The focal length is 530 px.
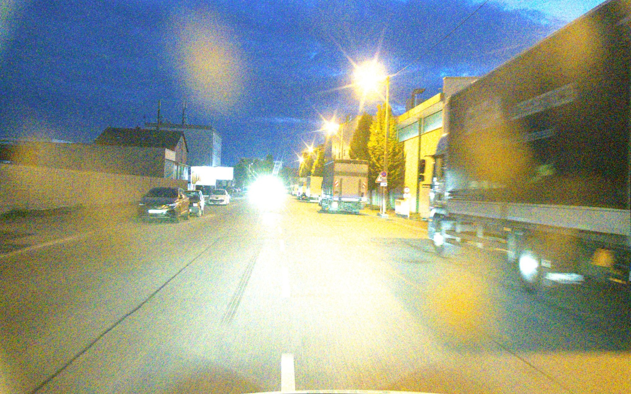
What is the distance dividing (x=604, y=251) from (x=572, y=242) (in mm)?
562

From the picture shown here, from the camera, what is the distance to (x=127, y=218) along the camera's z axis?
2402 centimetres

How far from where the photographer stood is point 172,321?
6.33 m

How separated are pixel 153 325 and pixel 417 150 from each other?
36975 millimetres

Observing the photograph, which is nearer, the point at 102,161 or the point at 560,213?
the point at 560,213

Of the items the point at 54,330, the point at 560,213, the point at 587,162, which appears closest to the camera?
the point at 54,330

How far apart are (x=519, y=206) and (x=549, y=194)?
44.6 inches

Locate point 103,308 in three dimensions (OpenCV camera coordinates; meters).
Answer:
(-2.87, 1.45, 7.00)

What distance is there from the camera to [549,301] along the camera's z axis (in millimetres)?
7792

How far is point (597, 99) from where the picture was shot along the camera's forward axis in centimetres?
672

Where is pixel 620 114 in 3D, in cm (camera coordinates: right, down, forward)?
(345, -87, 609)

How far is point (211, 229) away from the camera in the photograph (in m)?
20.1

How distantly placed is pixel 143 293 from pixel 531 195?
619cm

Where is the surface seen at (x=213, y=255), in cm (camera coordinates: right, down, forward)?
(-255, 139, 1264)

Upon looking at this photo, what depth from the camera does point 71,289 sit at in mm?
8312

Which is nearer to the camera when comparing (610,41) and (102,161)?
(610,41)

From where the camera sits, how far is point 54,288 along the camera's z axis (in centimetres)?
856

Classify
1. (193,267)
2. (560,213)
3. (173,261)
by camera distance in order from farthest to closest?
(173,261) > (193,267) > (560,213)

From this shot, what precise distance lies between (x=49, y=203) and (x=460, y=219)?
20256mm

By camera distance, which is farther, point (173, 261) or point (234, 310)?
point (173, 261)

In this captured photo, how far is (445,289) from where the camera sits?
8690 millimetres

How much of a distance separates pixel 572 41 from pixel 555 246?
113 inches

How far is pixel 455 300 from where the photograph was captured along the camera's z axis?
7829 millimetres
